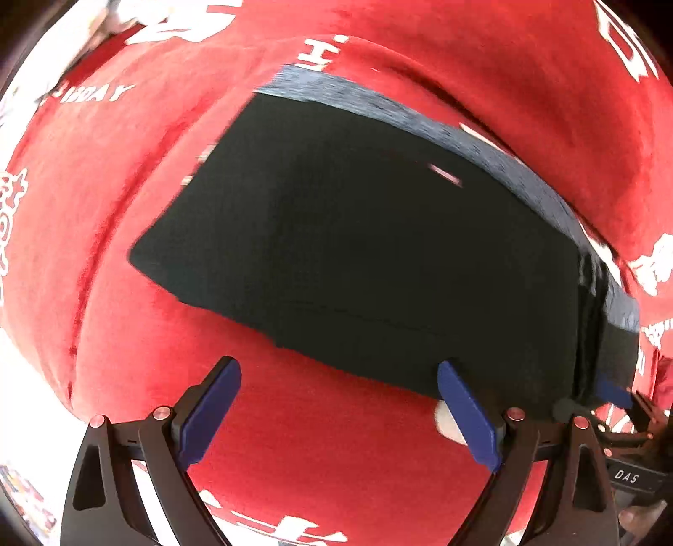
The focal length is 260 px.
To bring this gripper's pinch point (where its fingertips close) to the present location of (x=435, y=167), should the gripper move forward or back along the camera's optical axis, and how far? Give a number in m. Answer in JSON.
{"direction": "forward", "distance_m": 0.044}

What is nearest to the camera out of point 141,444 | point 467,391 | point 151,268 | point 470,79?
point 141,444

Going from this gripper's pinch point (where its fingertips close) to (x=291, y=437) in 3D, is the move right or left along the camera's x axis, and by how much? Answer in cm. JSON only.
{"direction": "left", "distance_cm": 2.9}

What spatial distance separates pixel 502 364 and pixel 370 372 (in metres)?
0.096

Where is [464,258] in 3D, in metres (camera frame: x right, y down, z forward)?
(0.084, -0.018, 0.161)

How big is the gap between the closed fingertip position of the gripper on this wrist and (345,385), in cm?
2.7

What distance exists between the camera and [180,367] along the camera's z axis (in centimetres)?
12.9

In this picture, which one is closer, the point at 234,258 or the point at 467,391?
the point at 467,391

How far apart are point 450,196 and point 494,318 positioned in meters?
0.092

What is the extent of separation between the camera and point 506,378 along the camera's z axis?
0.147m

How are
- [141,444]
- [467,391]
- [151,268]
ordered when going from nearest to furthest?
[141,444]
[467,391]
[151,268]

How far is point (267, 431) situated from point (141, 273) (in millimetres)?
129

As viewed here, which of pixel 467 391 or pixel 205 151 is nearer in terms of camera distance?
pixel 467 391

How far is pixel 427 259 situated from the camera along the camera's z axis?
156 millimetres

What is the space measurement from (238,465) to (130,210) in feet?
0.660

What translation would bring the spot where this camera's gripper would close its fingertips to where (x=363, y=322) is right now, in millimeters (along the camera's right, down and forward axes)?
(14, -14, 12)

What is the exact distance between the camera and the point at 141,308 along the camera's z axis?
13.2 cm

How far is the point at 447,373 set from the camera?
106mm

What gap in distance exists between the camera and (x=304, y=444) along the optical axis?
0.138 metres

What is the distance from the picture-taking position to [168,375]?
0.128 meters

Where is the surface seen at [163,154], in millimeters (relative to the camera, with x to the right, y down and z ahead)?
(-149, -111, 165)

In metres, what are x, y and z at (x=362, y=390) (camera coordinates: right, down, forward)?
(0.014, 0.062, 0.145)

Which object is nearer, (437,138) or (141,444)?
(141,444)

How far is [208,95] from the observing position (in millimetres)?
182

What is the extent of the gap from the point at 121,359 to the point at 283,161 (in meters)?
0.174

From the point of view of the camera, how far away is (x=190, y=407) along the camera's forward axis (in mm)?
71

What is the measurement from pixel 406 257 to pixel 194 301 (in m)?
0.129
